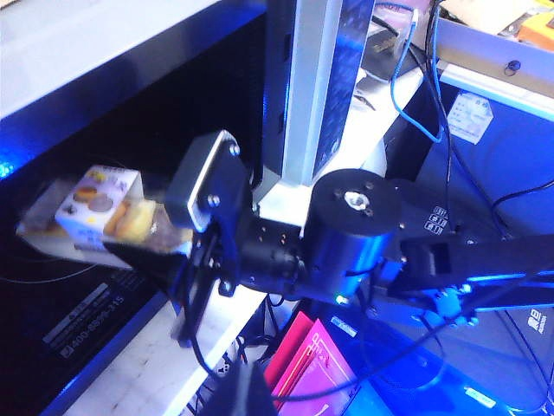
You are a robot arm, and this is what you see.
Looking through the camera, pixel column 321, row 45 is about thirty-three centimetres away.
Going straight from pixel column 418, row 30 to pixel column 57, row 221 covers sixty-five centimetres.
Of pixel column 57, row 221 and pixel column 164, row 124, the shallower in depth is pixel column 57, row 221.
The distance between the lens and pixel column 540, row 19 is sixty-six centimetres.
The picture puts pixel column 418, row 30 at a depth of sixty-nine centimetres.
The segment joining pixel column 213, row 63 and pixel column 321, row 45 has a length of eleven centimetres.
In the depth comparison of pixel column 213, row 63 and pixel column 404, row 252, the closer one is pixel column 404, row 252.
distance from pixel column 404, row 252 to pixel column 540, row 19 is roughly sixty centimetres
